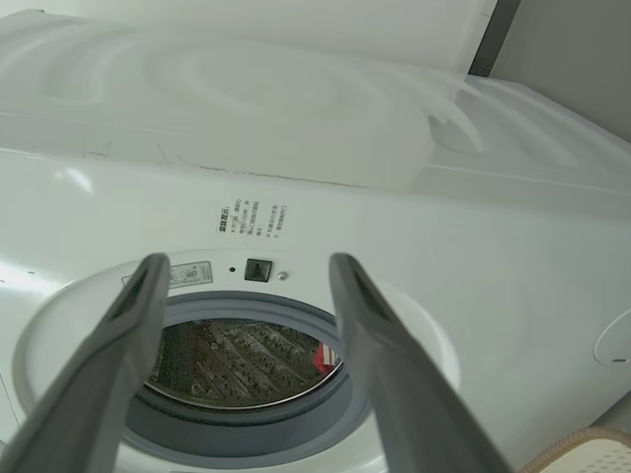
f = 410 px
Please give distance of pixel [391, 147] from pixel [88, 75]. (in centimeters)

Roughly 31 cm.

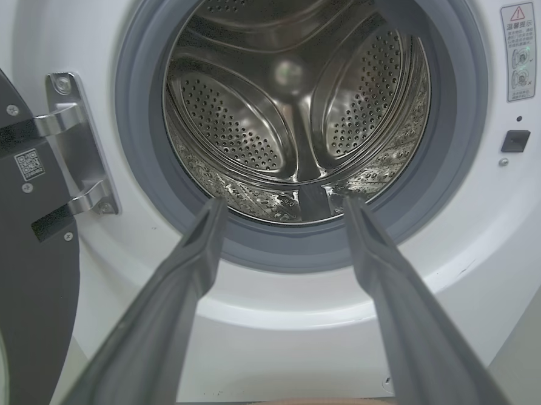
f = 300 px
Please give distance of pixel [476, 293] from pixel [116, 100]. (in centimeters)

Roughly 45 cm.

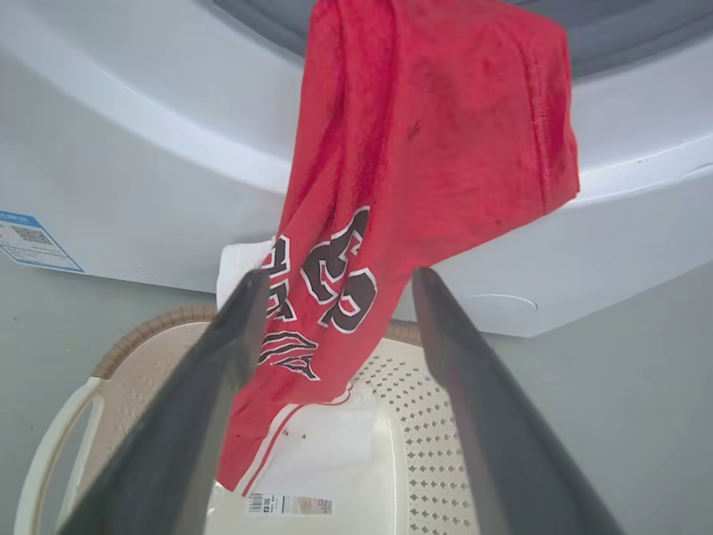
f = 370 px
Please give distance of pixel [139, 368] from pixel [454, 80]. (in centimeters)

Roughly 29 cm.

